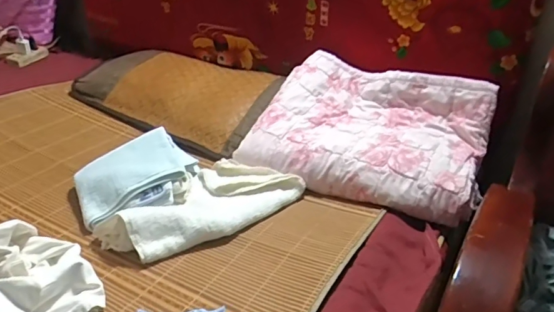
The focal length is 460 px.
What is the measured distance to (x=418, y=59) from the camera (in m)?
1.01

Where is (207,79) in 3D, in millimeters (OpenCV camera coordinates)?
(-176, -192, 1156)

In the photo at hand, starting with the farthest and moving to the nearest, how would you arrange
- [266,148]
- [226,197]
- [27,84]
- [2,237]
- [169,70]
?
[27,84], [169,70], [266,148], [226,197], [2,237]

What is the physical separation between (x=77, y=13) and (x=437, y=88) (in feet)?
4.09

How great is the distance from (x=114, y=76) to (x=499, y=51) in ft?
3.14

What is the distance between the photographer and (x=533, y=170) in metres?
0.95

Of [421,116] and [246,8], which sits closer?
[421,116]

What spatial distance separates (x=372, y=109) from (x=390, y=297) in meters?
0.47

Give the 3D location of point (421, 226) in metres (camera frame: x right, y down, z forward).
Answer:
(0.249, 0.121, 0.785)

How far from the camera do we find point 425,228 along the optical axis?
0.78 meters

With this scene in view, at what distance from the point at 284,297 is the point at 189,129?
528mm

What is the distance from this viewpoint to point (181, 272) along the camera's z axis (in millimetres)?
673

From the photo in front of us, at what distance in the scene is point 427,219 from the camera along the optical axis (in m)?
0.79

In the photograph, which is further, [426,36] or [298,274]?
[426,36]

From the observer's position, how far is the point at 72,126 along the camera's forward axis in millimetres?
1100

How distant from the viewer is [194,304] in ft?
2.03

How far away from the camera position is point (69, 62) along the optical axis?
149.9 centimetres

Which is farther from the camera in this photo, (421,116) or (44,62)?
(44,62)

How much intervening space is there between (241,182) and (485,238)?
41.1cm

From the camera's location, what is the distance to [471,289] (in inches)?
20.50

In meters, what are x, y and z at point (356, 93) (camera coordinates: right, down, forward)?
(0.181, -0.142, 1.035)

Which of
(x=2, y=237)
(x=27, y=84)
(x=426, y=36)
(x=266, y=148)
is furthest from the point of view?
(x=27, y=84)

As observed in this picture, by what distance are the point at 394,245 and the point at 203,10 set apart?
0.87 metres
